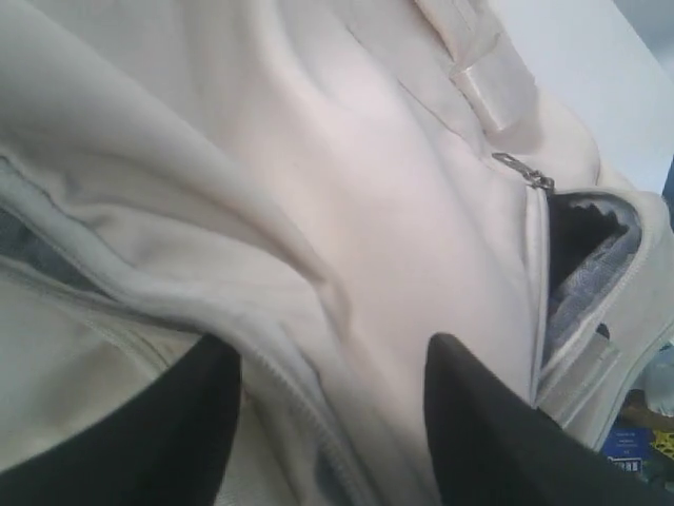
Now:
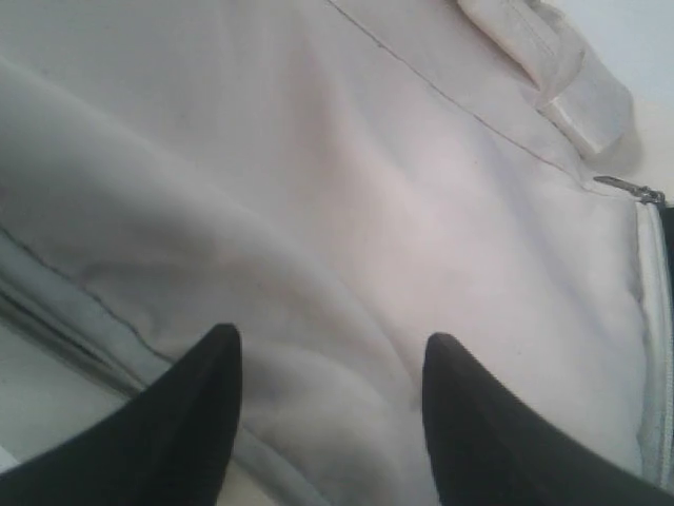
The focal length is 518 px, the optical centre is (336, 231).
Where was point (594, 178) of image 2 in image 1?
[492, 154]
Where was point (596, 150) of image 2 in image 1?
[499, 127]
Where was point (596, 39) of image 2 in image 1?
[511, 29]
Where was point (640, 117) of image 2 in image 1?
[542, 106]
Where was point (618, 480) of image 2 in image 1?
on the gripper
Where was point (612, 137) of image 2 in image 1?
[515, 119]
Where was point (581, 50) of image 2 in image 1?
[497, 32]
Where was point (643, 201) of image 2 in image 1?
[534, 186]
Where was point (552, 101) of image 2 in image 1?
[464, 71]
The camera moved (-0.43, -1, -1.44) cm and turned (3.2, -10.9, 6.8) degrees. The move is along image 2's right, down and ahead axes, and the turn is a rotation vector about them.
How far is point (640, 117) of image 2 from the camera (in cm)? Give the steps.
Same point in image 1: (542, 106)
Lens distortion: small
Corrected for the turn = (542, 106) rotated by (-3.2, 10.9, -6.8) degrees = (646, 94)
Shift in y = 94 - 117 = -23 px
Pixels from centre = 94 - 231 = -137 px
Depth = (focal length · move down - pixels from centre · move ahead) / shift = (518 · (-1) - (-137) · (-1.44)) / (-23) = (-518 - 197.28) / (-23) = -715.28 / (-23) = 31.1 cm
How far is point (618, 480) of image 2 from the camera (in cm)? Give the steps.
Same point in image 1: it moves with the camera, so can't triangulate
Estimated depth ≈ 6.7 cm
